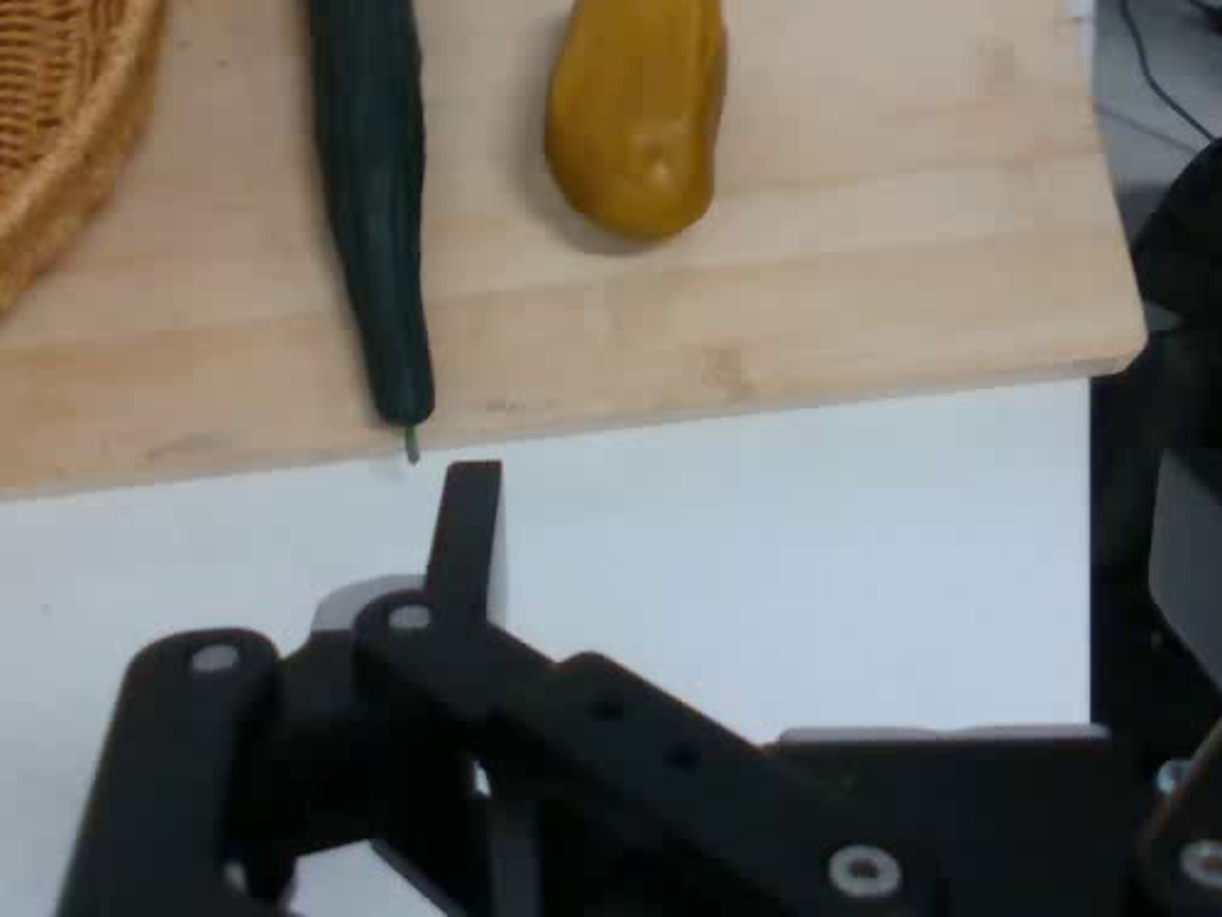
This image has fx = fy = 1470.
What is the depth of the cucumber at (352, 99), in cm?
47.2
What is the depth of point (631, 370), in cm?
46.1
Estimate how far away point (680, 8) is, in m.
0.464
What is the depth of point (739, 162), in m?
0.486
